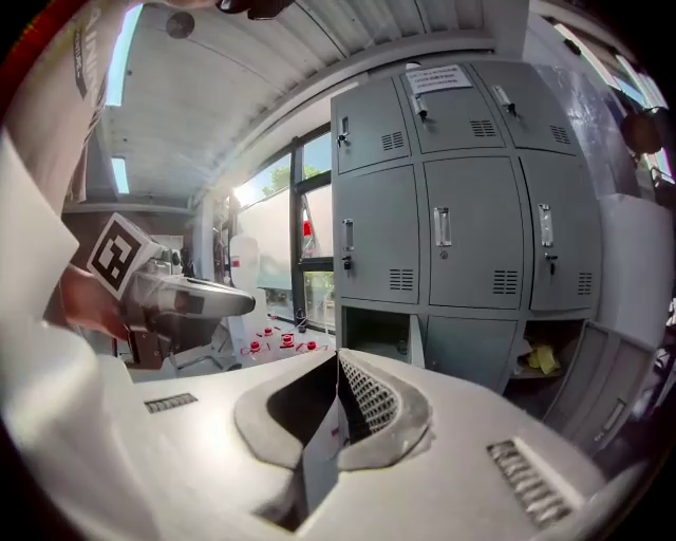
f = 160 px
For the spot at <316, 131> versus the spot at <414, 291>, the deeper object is the spot at <316, 131>.
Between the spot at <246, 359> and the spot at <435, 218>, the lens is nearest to the spot at <435, 218>.
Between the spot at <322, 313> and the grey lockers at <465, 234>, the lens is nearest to the grey lockers at <465, 234>.
